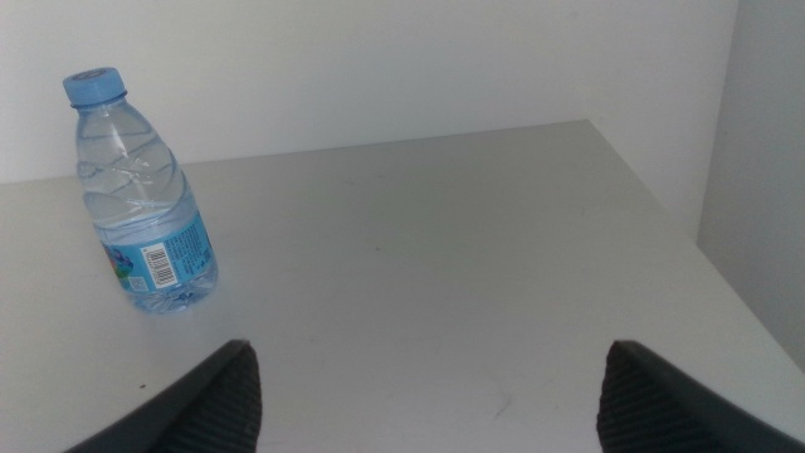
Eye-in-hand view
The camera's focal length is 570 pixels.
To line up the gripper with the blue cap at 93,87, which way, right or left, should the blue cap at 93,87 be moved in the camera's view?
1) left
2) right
2
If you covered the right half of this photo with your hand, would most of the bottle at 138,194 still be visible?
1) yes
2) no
1
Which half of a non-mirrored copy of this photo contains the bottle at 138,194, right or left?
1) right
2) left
2
